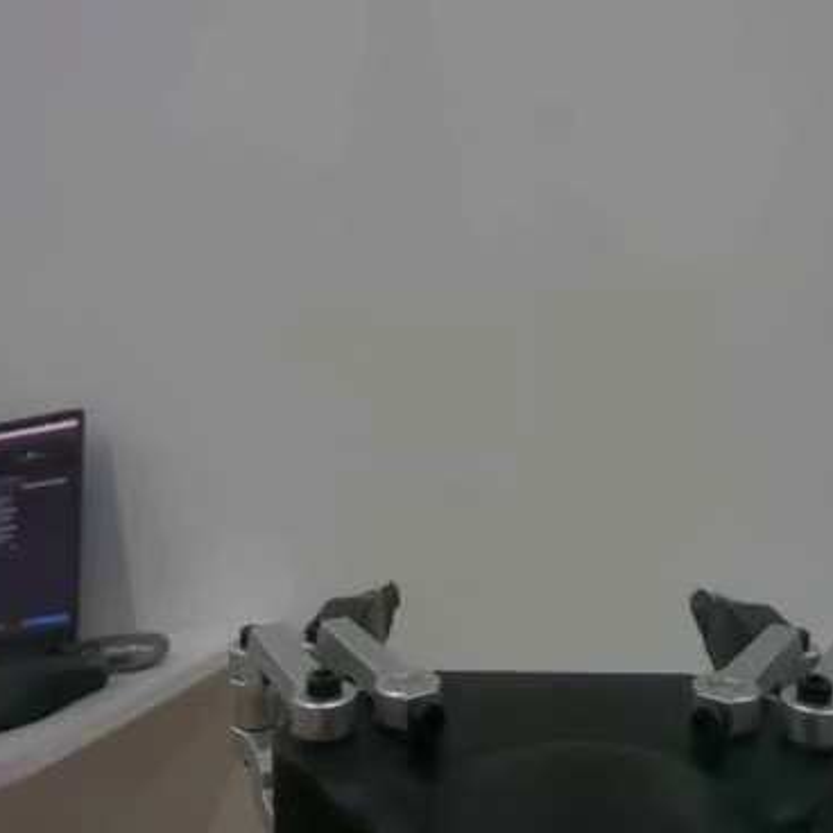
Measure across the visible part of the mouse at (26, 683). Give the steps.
Real size ≈ 4.6 cm
Opposite edges: (20, 659), (36, 720)
Apparent size = √((36 - 20)² + (720 - 659)²) = 63 px
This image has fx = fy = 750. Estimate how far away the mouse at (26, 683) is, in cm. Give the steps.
Distance from the camera = focal length · real size / apparent size = 750 · 4.6 / 63 = 54.8 cm
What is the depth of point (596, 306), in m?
0.71
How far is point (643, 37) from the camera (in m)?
0.70
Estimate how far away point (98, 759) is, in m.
0.75
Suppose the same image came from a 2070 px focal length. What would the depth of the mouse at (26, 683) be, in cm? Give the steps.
Distance from the camera = focal length · real size / apparent size = 2070 · 4.6 / 63 = 151.1 cm
